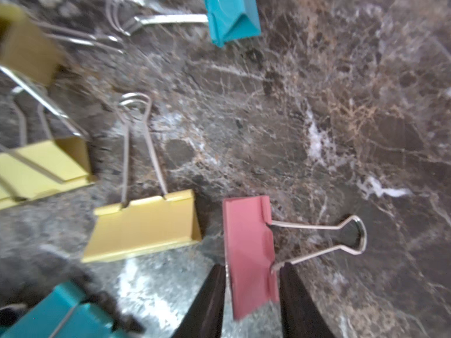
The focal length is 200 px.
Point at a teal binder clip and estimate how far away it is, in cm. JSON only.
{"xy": [231, 17], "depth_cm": 9.9}
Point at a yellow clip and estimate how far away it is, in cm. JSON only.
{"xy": [151, 225], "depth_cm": 9.8}
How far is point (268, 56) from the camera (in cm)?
11.4
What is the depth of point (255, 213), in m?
0.101
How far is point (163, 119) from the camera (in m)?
0.111
